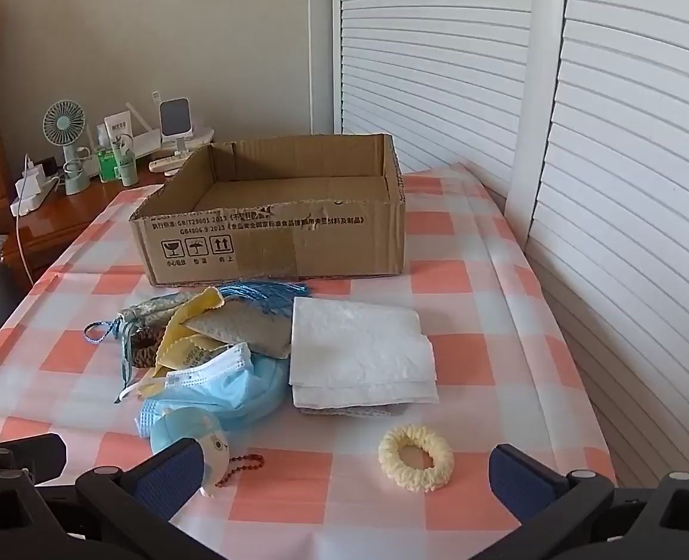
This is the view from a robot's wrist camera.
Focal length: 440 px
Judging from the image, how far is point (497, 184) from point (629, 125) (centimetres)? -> 28.4 cm
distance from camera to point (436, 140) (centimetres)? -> 75.8 cm
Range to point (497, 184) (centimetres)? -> 62.7 cm
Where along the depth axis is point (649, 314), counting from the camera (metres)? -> 0.368 m
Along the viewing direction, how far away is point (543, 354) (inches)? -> 12.9 in
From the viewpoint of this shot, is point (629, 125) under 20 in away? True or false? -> True
